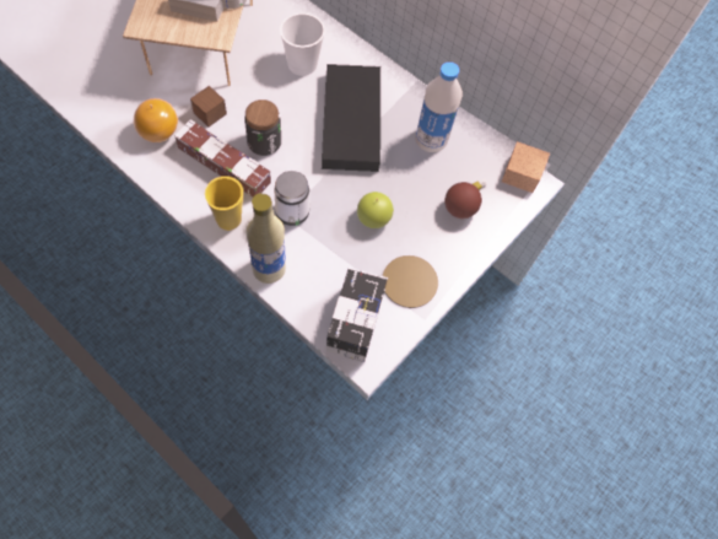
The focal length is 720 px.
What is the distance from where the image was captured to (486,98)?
5.450ft

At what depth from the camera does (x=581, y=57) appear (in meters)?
1.385

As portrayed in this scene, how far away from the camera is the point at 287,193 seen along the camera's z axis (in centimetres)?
120.3

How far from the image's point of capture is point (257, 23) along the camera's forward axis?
1.484m

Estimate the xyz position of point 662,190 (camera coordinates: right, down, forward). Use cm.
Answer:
(96.3, -25.2, 233.2)

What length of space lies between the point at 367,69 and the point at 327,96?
0.105m

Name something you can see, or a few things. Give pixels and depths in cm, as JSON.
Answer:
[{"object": "block", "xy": [195, 3], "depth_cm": 127.4}, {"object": "cup", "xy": [302, 34], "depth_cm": 141.6}, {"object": "box", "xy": [352, 118], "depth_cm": 135.5}, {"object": "bottle", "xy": [438, 109], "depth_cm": 125.8}]

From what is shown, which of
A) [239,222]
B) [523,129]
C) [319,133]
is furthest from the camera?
[523,129]

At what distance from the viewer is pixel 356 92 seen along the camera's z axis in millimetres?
1381

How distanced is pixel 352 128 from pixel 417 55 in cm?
47.8

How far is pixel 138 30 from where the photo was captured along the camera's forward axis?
1.286 metres

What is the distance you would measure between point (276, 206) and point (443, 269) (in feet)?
1.027

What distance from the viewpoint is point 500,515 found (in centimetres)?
188.7

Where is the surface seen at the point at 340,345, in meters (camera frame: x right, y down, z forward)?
(-0.030, 0.120, 1.151)

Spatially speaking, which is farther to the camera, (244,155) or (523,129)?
(523,129)

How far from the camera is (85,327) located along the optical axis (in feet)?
6.611

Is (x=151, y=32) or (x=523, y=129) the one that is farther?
(x=523, y=129)

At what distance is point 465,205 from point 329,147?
273mm
